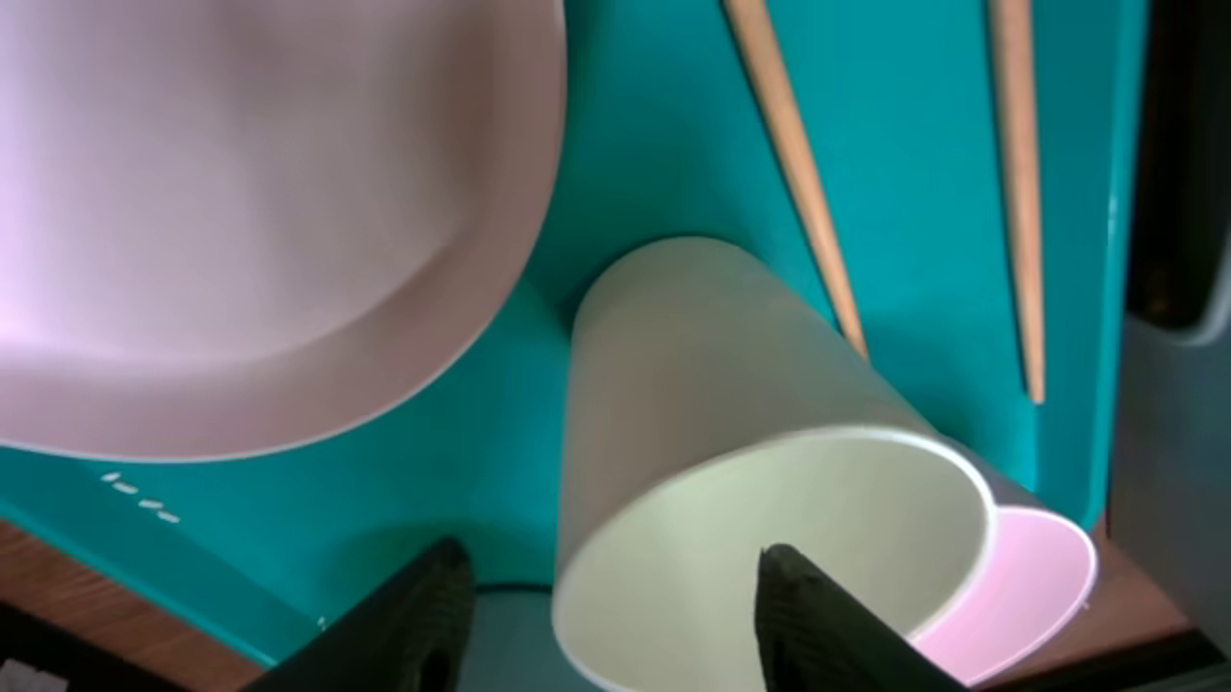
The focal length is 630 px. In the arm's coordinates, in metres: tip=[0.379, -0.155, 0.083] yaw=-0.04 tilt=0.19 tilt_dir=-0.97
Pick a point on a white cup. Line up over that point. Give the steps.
White cup: pixel (745, 444)
Going straight down, the gripper lands at: (588, 373)
Gap right in the picture ≈ 0.018 m
Gap up in the picture ≈ 0.025 m (measured in the arm's xy plane; from this camera angle, the point appears below the landing spot)
Picture right, in the arm's axes = (cos(yaw), sin(yaw)) = (cos(-0.04), sin(-0.04)) = (0.999, -0.040)
Picture up, in the arm's axes = (-sin(yaw), cos(yaw)) = (0.040, 0.999)
Move = gap right · picture right + gap up · picture up = 0.018 · (0.999, -0.040) + 0.025 · (0.040, 0.999) = (0.019, 0.024) m
Target = tip + move = (0.379, -0.155) + (0.019, 0.024) = (0.398, -0.131) m
Distance to move = √(0.019² + 0.024²) = 0.031 m
Lined up before the move (within 0.02 m)? 0.031 ≥ 0.02, so no
